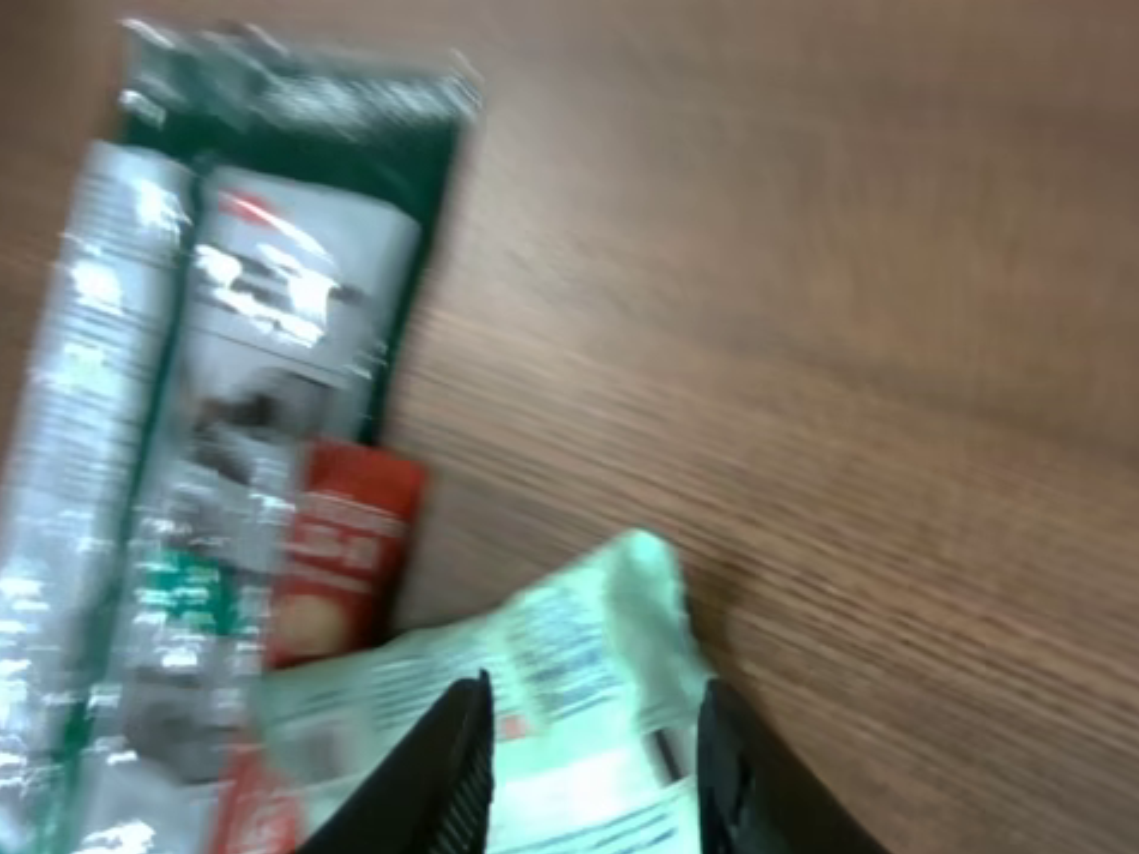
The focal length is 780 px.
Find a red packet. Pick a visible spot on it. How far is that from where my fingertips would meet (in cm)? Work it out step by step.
Where the fingertips would meet: at (592, 715), depth ≈ 9.5 cm
Red packet: at (358, 495), depth ≈ 20.9 cm
Forward = object depth − fingertip depth = 20.9 − 9.5 = 11.4 cm
Right of the fingertips ≈ -6.3 cm
Down from the fingertips ≈ -1.7 cm
Total distance = √(forward² + right² + down²) = √(11.4² + (-6.3)² + (-1.7)²) = 13.1 cm
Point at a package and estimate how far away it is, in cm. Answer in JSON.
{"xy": [257, 195], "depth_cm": 22.7}
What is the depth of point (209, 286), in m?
0.23
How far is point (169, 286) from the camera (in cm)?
23.7
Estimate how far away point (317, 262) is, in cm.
21.7
